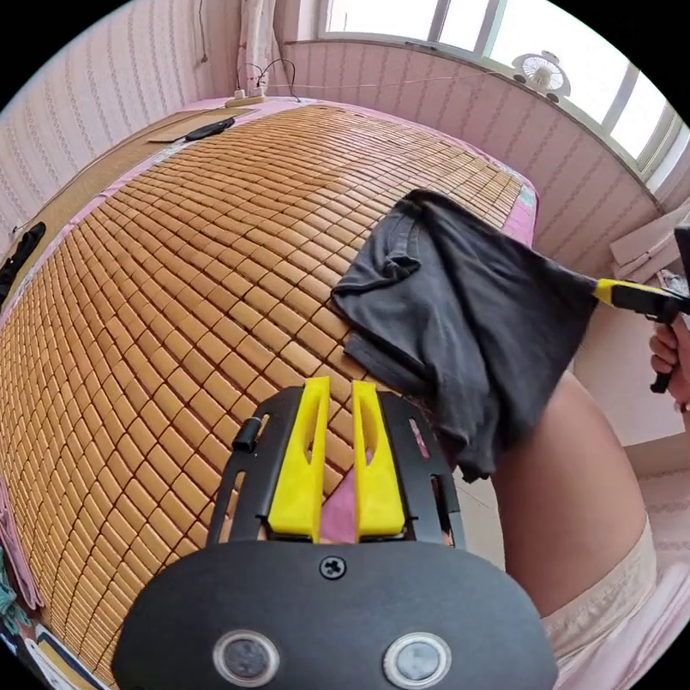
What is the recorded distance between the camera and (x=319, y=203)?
324mm

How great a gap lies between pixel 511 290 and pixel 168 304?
0.408 meters

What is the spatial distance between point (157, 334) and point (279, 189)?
0.950 ft

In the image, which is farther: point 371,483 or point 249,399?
point 249,399

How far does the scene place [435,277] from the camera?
0.871 ft

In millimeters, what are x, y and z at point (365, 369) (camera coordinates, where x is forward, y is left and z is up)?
(213, -18, -22)

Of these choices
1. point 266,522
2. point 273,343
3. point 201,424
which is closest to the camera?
point 266,522

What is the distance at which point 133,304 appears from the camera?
22.7cm

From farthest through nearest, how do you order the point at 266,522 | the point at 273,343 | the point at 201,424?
the point at 273,343, the point at 201,424, the point at 266,522

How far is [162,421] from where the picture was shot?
17.2 cm

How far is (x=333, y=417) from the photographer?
0.635ft

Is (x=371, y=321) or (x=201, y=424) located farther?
(x=371, y=321)

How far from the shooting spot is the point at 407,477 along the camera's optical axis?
6.7cm

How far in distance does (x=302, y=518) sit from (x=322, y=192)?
1.323 ft

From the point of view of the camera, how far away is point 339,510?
0.525ft

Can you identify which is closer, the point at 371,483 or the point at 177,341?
the point at 371,483

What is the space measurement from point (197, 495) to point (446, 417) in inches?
8.67

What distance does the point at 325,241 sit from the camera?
0.285 meters

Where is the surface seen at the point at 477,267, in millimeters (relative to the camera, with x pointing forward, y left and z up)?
(272, -164, 102)

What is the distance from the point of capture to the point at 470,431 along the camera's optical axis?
185 mm

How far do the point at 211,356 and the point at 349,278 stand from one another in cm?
15.9

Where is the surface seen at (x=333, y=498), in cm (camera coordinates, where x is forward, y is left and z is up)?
(16.3, 0.9, -11.9)

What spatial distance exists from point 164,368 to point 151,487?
0.368 feet
